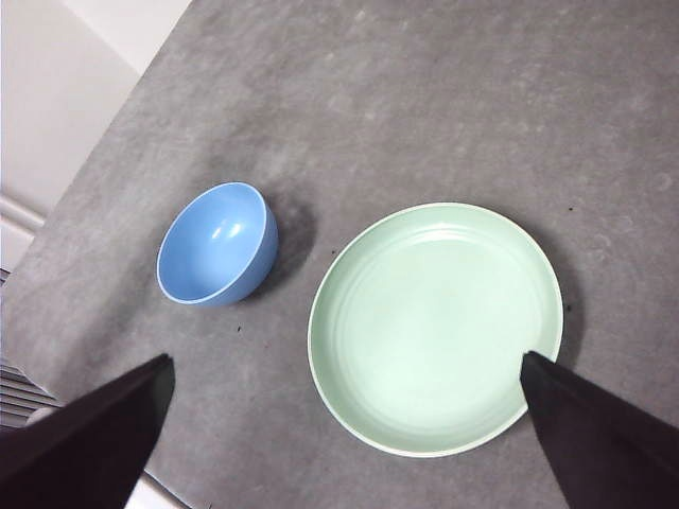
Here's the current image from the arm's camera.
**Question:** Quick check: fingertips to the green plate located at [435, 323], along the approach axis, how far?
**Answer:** 8.9 in

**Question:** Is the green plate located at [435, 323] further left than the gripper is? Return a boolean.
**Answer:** false

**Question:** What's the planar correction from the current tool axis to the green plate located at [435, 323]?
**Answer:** 2.7 in to the right; 4.6 in down

